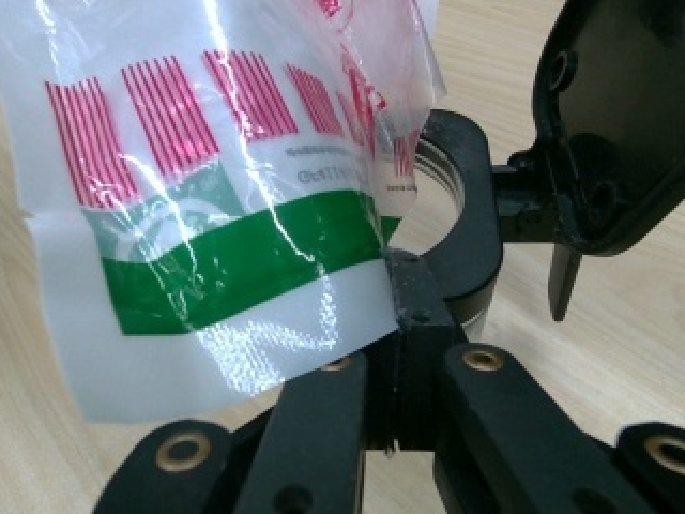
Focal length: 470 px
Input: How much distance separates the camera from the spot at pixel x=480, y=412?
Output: It's 2.4 in away.
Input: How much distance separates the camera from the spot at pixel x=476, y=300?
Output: It's 3.8 in away.
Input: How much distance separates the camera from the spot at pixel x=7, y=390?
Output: It's 7.8 in away.
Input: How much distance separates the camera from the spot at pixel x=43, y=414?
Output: It's 7.4 in away.
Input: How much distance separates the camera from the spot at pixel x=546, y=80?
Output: It's 5.1 in away.
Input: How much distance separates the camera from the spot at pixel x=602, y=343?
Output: It's 7.2 in away.
